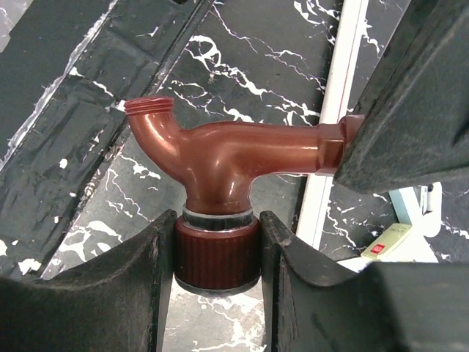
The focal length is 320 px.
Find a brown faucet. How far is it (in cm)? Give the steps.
Location: (215, 155)
Edges: (226, 289), (242, 123)
Apparent span = √((242 − 226)² + (289 − 123)²) = 167 px
Actual span ≈ 6.4 cm
Distance = focal length × actual span / apparent span = 320 × 6.4 / 167 = 12.3 cm
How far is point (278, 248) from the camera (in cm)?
9.7
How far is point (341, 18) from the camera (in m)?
0.34
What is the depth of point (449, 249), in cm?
38.6
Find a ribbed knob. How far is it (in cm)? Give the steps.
Location: (215, 254)
Edges: (175, 256), (260, 256)
Apparent span = 260 − 175 = 85 px
Actual span ≈ 3.4 cm
Distance = focal length × actual span / apparent span = 320 × 3.4 / 85 = 12.8 cm
